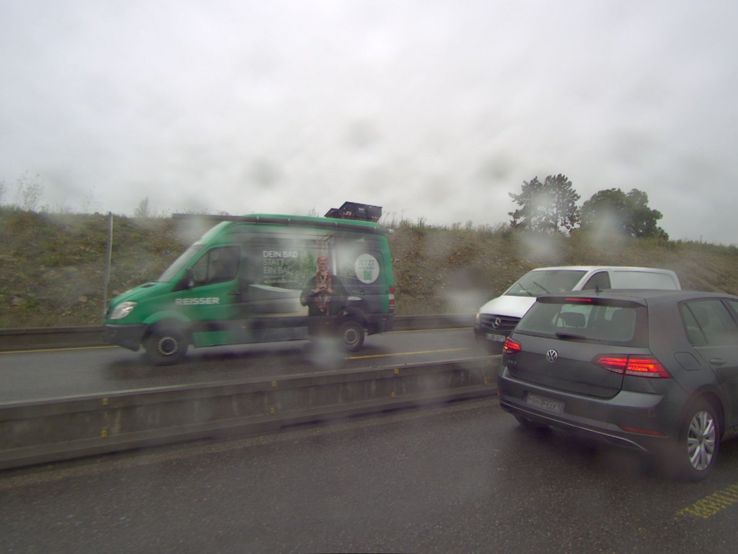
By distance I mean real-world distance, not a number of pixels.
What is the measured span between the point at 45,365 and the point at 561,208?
65.6 metres

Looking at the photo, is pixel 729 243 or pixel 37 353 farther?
pixel 729 243

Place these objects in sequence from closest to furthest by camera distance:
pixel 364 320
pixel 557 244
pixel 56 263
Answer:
pixel 364 320
pixel 56 263
pixel 557 244

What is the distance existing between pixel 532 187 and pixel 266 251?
63668 mm

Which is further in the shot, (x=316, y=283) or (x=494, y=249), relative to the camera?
(x=494, y=249)

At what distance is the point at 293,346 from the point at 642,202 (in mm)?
87841

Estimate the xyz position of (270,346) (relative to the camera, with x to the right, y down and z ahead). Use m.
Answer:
(-1.95, 1.31, 8.90)

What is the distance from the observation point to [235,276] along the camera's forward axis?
8610 mm

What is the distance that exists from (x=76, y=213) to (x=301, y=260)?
17672 millimetres

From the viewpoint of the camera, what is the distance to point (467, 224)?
36.2m

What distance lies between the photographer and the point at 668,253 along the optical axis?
1758 inches

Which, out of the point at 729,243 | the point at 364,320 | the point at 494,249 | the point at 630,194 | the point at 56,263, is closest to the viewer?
the point at 364,320

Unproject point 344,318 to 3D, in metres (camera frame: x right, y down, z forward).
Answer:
(-0.53, 0.85, 9.69)

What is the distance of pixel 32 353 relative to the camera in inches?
363

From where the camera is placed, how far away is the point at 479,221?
37247 millimetres

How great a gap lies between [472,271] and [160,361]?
23.0 meters

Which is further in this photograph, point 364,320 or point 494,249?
point 494,249

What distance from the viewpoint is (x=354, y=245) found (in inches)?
391

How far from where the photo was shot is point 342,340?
31.4ft

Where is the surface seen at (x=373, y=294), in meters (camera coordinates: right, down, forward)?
(0.10, 0.38, 10.09)

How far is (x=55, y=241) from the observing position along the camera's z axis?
18727 mm

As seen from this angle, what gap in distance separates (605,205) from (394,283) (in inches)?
3188

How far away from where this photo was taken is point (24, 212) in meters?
17.8
